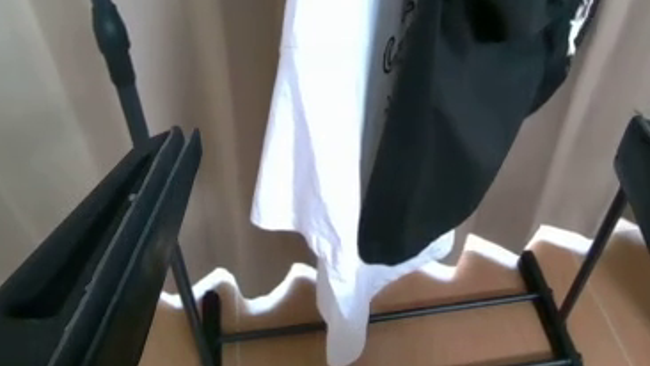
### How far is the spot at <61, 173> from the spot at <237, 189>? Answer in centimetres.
Close to 30.9 cm.

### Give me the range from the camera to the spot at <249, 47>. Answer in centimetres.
Estimated at 87.3 cm.

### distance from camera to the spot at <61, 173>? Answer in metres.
Looks like 1.057 m.

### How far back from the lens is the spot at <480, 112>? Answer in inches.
Its depth is about 22.8 in.

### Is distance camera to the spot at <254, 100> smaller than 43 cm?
no

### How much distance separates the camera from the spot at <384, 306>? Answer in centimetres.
The spot at <384, 306> sits about 133.8 cm away.

